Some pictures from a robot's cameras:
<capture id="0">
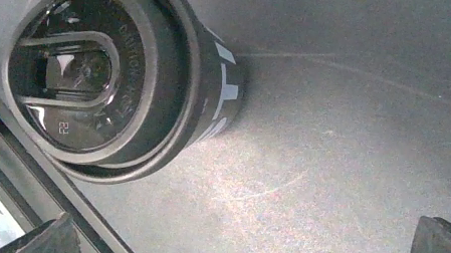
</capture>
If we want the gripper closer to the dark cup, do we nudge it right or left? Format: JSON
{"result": "left"}

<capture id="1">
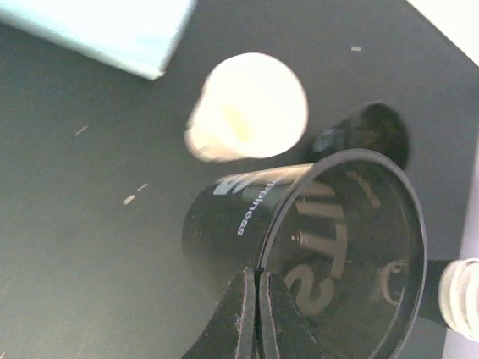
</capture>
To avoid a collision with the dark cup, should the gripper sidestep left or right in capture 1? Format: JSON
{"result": "left"}

